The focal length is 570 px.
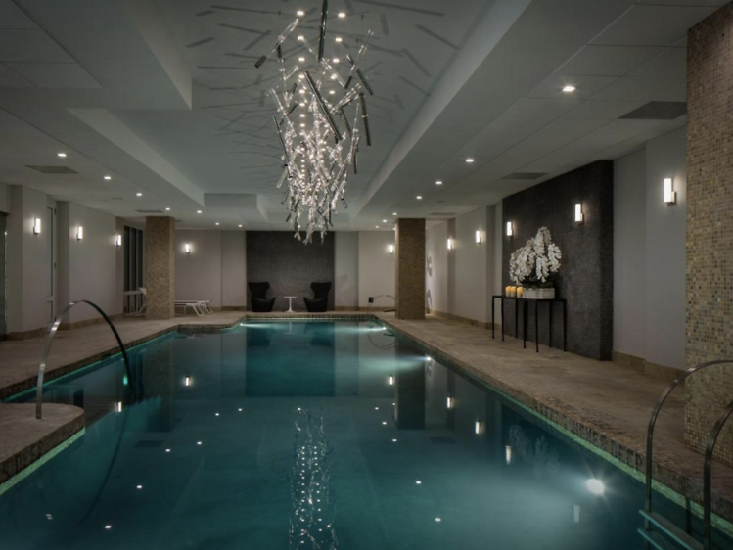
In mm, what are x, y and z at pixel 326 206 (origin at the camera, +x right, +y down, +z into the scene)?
(-554, -939, 7809)

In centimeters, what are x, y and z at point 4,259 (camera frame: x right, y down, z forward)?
(-697, -29, 1090)

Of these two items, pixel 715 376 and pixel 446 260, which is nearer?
pixel 715 376

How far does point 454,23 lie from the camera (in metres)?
4.72

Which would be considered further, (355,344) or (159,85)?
(355,344)

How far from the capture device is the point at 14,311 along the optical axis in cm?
1101

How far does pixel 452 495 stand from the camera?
3.72m

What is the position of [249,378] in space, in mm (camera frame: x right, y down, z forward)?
(-1653, 1454, 7966)

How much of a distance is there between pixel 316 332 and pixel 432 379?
6.95 metres

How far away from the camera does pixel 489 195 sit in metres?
12.0

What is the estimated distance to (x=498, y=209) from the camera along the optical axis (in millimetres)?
13388

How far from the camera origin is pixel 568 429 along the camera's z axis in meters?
4.97

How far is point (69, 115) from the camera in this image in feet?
20.3

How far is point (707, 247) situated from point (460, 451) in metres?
2.40

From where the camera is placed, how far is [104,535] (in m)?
3.10

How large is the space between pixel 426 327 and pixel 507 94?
948cm

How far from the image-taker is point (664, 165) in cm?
701

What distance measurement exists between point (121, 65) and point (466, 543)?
434cm

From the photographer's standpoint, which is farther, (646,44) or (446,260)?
(446,260)

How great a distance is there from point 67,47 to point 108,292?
13.0 m

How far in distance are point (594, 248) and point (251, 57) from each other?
18.9ft

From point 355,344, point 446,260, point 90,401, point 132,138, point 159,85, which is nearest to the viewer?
point 159,85

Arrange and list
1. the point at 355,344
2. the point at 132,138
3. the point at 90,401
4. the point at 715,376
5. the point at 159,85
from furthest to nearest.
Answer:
the point at 355,344
the point at 132,138
the point at 90,401
the point at 159,85
the point at 715,376
